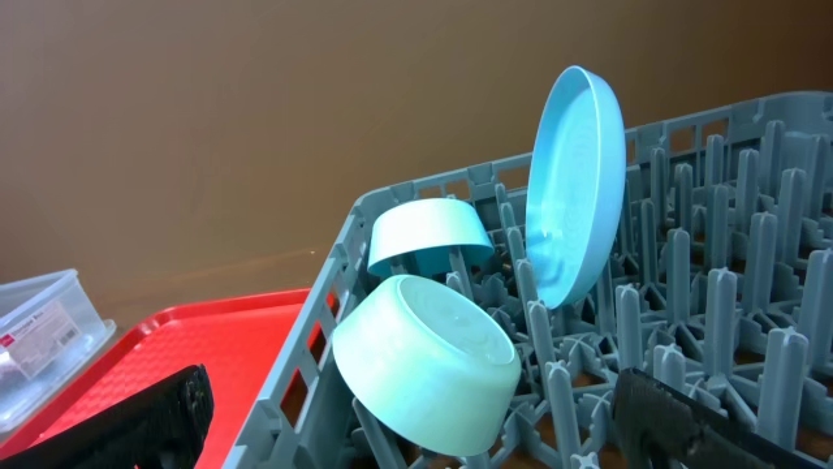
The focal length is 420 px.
Prompt: If the hand keeps moving straight where it points, how far until the fingertips are level with the pale blue plate at pixel (577, 171)?
Response: Around 10.7 inches.

Prompt: Side of the pale blue plate at pixel (577, 171) with respect to the end effector: left or right?
Response: Right.

